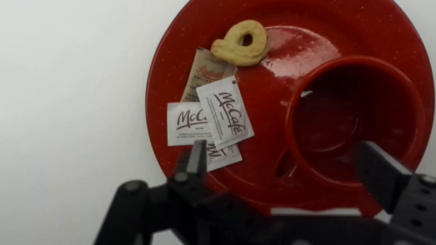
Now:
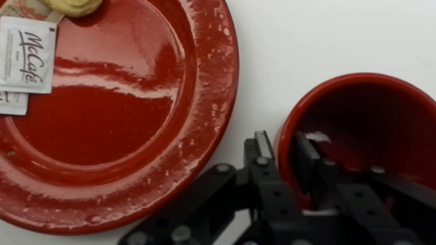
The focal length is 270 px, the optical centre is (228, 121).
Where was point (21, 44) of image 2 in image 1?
[220, 104]
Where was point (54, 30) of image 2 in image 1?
[235, 81]
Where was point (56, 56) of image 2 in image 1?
[245, 103]
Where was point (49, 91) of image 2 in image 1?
[252, 133]
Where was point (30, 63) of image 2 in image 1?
[232, 118]
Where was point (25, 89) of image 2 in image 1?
[237, 139]
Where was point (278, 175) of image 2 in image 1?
on the gripper
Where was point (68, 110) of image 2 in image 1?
[273, 143]
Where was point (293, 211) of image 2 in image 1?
on the gripper
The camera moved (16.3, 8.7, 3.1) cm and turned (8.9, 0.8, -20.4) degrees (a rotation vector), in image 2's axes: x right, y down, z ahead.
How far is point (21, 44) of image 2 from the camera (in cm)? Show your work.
Match in image 1: (220, 104)
Lens distortion: small
With the camera's turn undone = (220, 104) rotated by (-8.9, -0.8, 20.4) degrees = (215, 143)
Shift in x = 215 − 21 = 194 px
Pixels from centre = 215 − 228 = -13 px
Depth = (focal length × move right − pixels from centre × move ahead) / shift = (270 × 16.3 − (-13) × 3.1) / 194 = (4401 − (-40.3)) / 194 = 4441.3 / 194 = 22.9 cm
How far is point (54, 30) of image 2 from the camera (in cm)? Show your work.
Match in image 1: (235, 81)
Lens distortion: small
With the camera's turn undone = (235, 81) rotated by (-8.9, -0.8, 20.4) degrees = (237, 127)
Shift in x = 237 − 54 = 183 px
Pixels from centre = 237 − 228 = 9 px
Depth = (focal length × move right − pixels from centre × move ahead) / shift = (270 × 16.3 − 9 × 3.1) / 183 = (4401 − 27.9) / 183 = 4373.1 / 183 = 23.9 cm
